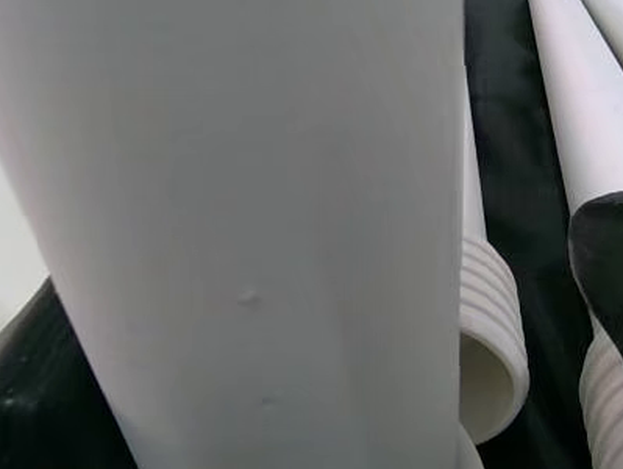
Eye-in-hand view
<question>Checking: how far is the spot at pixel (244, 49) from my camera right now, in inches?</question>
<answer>about 1.9 in</answer>
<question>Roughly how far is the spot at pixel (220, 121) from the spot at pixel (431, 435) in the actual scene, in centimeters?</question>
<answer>about 4.0 cm</answer>
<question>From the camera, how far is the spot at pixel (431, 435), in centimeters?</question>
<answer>about 6.8 cm</answer>
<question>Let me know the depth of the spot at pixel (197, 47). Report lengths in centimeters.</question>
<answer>about 4.7 cm</answer>
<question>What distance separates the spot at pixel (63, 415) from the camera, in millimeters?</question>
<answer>about 61 mm</answer>
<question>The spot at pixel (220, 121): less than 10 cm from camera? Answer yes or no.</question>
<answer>yes</answer>
